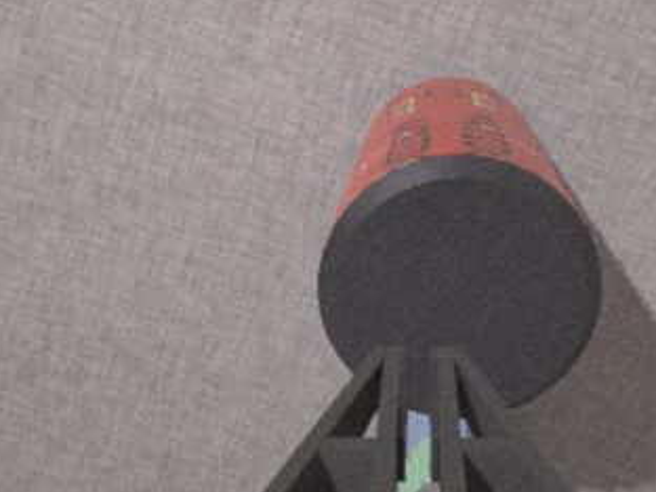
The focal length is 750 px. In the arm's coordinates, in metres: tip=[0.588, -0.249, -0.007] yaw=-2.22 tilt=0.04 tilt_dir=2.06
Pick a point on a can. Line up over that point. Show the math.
Can: at (459, 247)
Going straight down, the gripper lands at: (422, 261)
Error right in the image ≈ 0.008 m
Error up in the image ≈ 0.003 m
Image right, in the arm's axes = (cos(yaw), sin(yaw)) = (cos(-2.22), sin(-2.22)) = (-0.605, -0.797)
Image up, in the arm's axes = (-sin(yaw), cos(yaw)) = (0.797, -0.605)
Move = error right × image right + error up × image up = 0.008 × (-0.605, -0.797) + 0.003 × (0.797, -0.605) = (-0.002, -0.008) m
Target = tip + move = (0.588, -0.249) + (-0.002, -0.008) = (0.586, -0.257) m
Distance to move = √((-0.002)² + (-0.008)²) = 0.008 m
Lined up before the move (within 0.02 m)? 0.008 < 0.02, so yes
